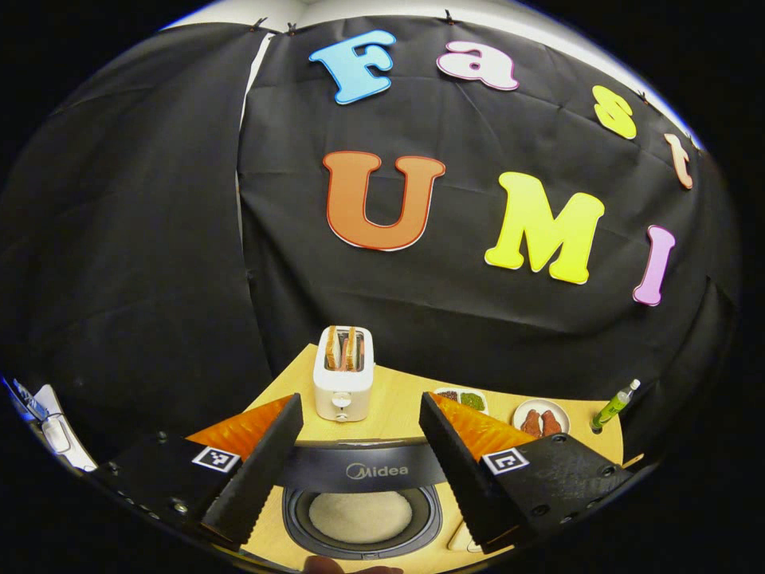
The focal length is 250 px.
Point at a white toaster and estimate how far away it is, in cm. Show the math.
Position in the image: (343, 375)
Endpoints: (313, 372), (374, 376)
Span in pixels = √((374 - 313)² + (376 - 372)²) = 61 px
True span ≈ 11.3 cm
Distance from the camera = focal length × true span / span in pixels = 250 × 11.3 / 61 = 46.3 cm
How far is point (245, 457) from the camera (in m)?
0.07
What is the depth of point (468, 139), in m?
0.51
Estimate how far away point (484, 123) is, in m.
0.47
